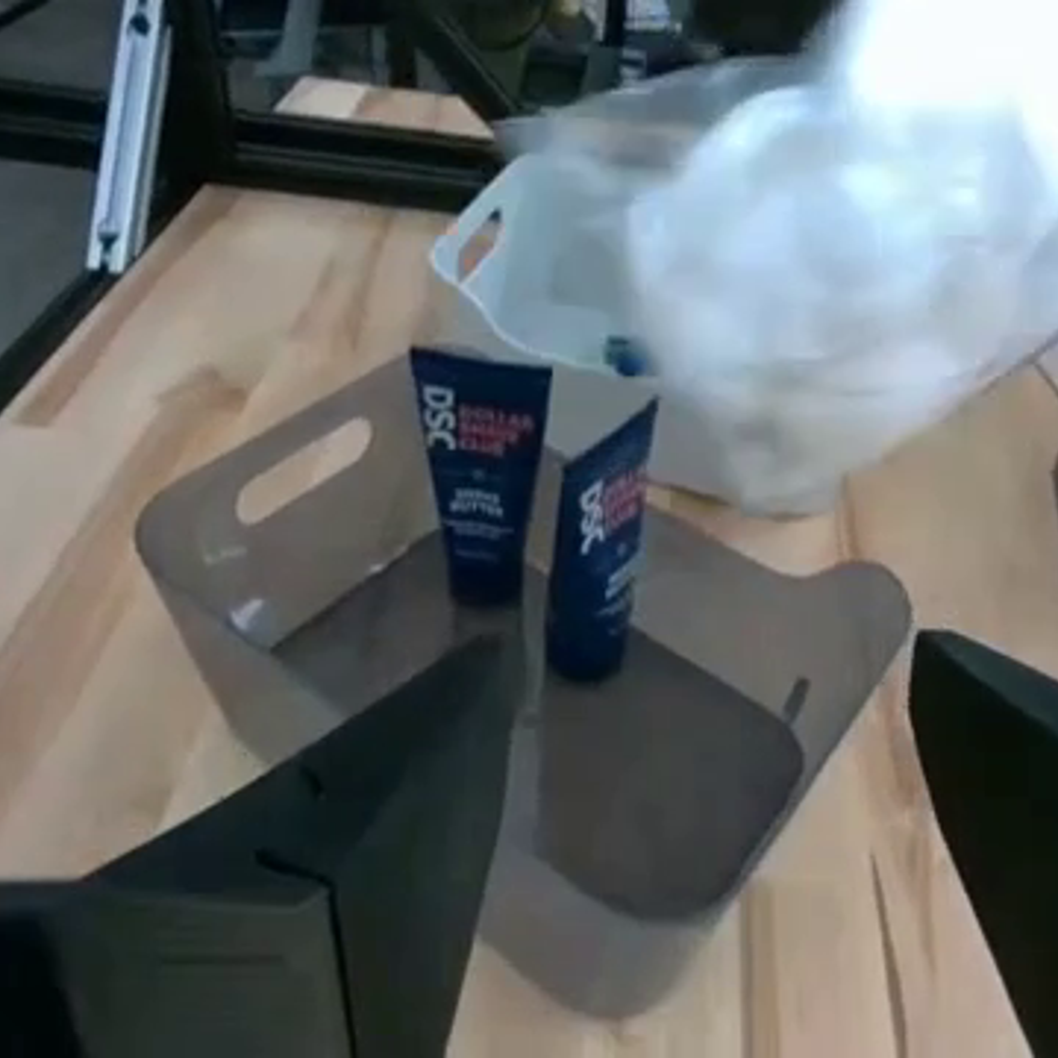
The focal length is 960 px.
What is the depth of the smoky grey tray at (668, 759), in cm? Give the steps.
Real span ≈ 20.8 cm
Edges: (234, 452), (780, 825)
Span in pixels = √((780 - 234)² + (825 - 452)²) = 661 px
Distance = focal length · real span / span in pixels = 960 · 20.8 / 661 = 30.2 cm
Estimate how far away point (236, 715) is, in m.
0.29
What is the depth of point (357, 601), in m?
0.35
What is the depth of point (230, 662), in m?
0.26
